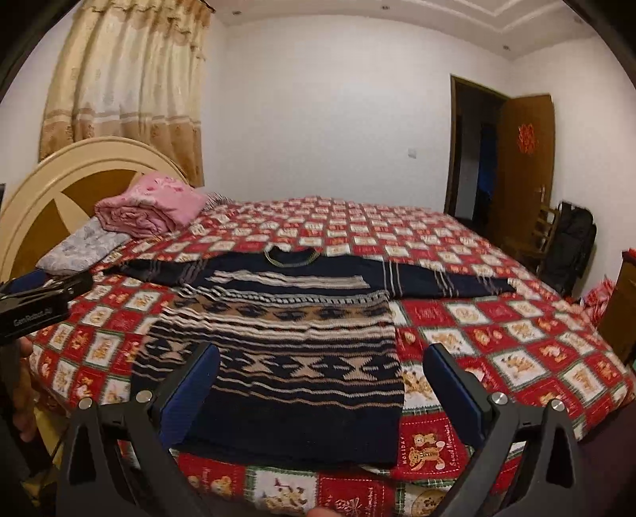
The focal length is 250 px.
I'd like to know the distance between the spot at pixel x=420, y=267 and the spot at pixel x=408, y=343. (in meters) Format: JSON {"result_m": 0.3}
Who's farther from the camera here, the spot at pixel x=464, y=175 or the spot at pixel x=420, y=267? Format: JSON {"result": "spot at pixel x=464, y=175"}
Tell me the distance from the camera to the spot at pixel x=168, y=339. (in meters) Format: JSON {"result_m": 0.3}
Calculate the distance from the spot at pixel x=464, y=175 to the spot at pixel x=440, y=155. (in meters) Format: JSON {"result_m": 1.9}
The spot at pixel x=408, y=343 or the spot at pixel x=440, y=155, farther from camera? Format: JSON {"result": "spot at pixel x=440, y=155"}
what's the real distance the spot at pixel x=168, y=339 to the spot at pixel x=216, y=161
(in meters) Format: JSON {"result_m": 2.1}
